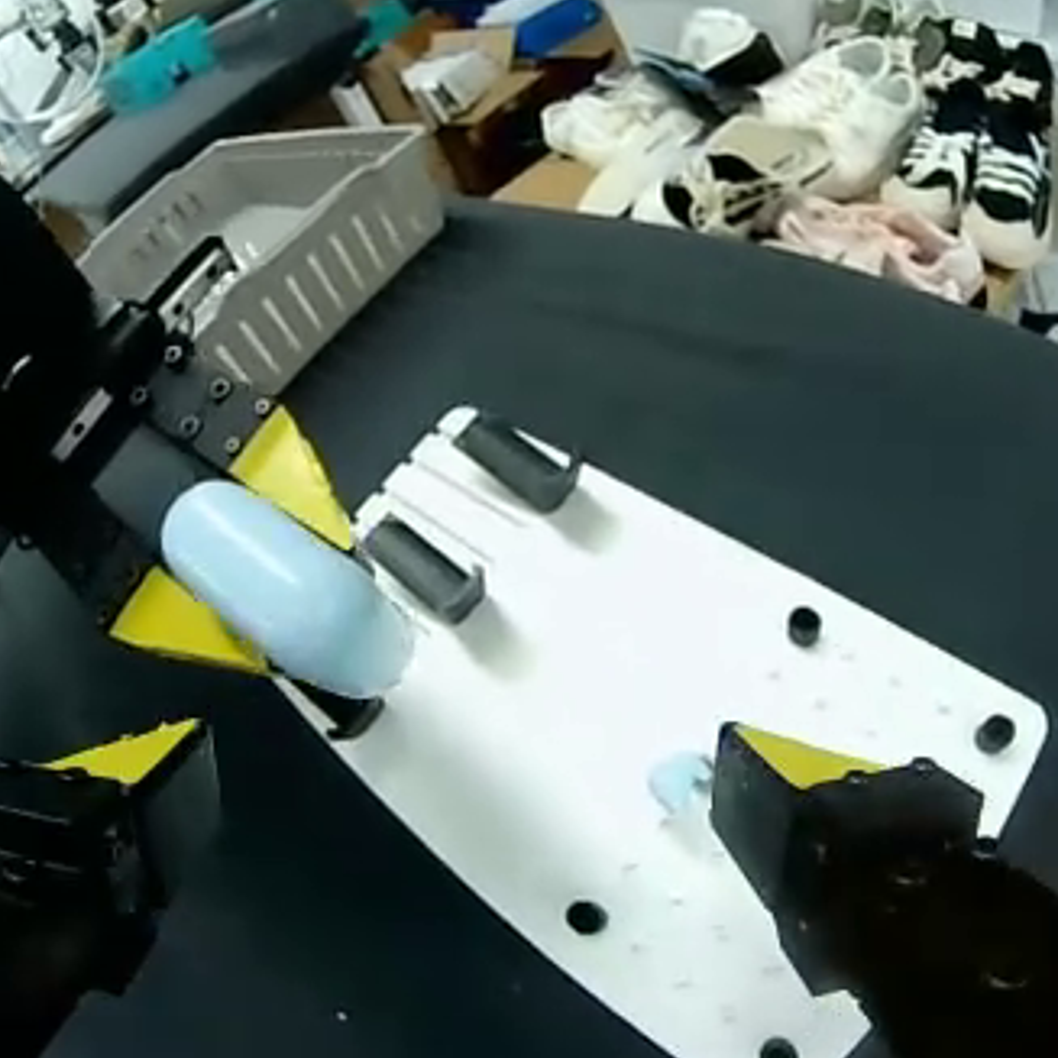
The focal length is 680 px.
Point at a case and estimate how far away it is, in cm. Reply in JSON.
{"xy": [283, 587], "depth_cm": 11.8}
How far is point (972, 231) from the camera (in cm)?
53.7
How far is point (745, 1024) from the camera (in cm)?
14.5
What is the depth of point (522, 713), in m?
0.24
